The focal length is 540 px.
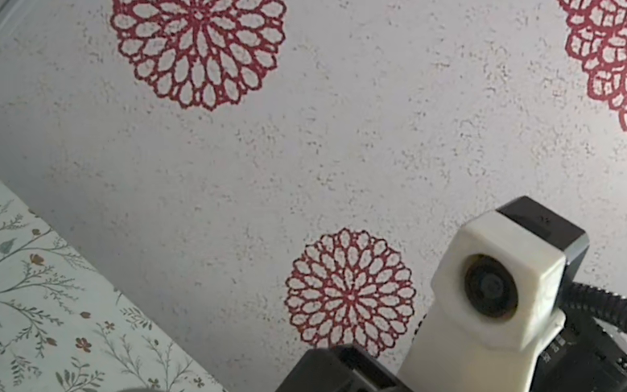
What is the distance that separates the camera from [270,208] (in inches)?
28.07

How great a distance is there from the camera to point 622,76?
1.968ft

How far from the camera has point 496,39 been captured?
62.3 cm

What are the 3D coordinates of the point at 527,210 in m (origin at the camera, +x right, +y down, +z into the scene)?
(0.074, 0.005, 0.177)

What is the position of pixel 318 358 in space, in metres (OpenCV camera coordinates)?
(0.003, 0.056, 0.204)

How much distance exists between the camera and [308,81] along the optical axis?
675mm

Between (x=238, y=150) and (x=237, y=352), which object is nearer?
(x=238, y=150)

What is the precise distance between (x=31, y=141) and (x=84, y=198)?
0.290ft

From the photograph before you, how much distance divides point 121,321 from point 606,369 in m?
0.54

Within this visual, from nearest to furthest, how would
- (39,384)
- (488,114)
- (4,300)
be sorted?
(39,384) → (4,300) → (488,114)

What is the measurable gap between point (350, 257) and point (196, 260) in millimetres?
197

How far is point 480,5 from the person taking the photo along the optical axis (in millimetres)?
620

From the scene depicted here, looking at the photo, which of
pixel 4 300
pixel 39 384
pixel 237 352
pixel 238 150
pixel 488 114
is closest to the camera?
pixel 39 384

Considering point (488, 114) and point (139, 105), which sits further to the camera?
point (139, 105)

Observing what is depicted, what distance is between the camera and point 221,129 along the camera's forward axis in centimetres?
70.5

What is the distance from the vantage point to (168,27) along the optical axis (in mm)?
694

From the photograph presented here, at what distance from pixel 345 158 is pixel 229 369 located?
31.2cm

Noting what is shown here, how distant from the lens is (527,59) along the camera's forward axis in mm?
620

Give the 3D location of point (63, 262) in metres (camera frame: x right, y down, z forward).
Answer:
(-0.264, 0.067, 0.658)

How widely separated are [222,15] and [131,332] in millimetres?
356

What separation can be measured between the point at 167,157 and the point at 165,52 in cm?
12.0

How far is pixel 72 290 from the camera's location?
63.7 cm
